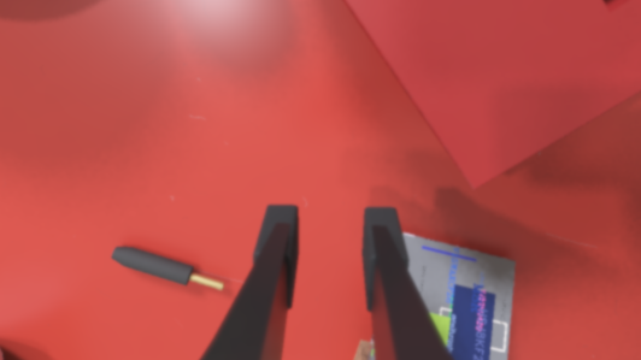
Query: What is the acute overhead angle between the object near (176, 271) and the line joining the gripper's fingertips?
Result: 18°
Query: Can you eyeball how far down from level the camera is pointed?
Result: 67°
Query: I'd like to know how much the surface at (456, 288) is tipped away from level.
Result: 36°
